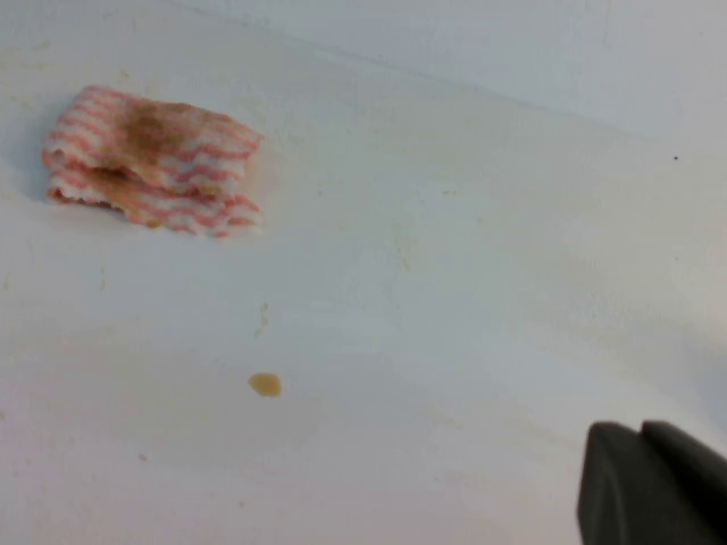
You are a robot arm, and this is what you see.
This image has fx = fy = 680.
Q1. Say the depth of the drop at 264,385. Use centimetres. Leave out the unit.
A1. 30.5

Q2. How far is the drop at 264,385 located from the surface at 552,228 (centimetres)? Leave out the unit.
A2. 23.9

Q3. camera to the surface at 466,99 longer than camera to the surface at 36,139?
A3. Yes

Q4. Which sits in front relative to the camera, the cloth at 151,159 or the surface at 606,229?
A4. cloth at 151,159

